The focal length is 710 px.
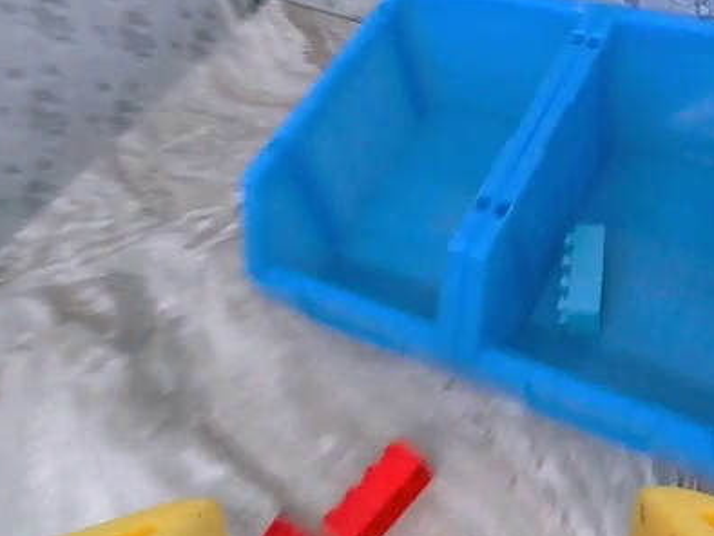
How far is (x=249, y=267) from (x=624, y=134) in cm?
27.5

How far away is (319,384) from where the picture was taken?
46.7 cm

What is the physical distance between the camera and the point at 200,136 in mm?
639

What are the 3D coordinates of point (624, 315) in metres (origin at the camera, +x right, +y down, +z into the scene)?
(0.167, 0.030, 0.430)

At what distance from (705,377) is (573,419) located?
3.51 inches

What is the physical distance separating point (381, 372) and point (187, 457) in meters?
0.135

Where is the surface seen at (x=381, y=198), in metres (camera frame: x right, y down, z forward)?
(0.019, -0.053, 0.537)

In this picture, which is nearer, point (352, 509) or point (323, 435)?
point (352, 509)

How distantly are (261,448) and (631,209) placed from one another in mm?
292

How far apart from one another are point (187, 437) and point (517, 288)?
0.235 m

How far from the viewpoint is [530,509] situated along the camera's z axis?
0.386 meters

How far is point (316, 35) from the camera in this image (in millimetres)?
680

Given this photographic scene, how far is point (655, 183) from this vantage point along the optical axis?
1.558ft

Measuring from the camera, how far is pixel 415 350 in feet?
1.357

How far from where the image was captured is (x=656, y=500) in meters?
0.083

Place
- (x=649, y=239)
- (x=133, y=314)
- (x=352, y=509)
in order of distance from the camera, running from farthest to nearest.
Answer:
(x=133, y=314) → (x=649, y=239) → (x=352, y=509)

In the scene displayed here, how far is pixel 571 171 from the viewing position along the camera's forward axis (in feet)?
1.412

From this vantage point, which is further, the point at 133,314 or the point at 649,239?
the point at 133,314

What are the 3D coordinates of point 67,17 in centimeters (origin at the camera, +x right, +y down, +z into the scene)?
(-25.7, -22.5, 65.1)

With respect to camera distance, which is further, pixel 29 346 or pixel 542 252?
pixel 29 346

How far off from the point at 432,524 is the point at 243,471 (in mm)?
124

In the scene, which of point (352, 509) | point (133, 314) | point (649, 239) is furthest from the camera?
point (133, 314)

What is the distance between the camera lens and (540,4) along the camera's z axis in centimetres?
44.7
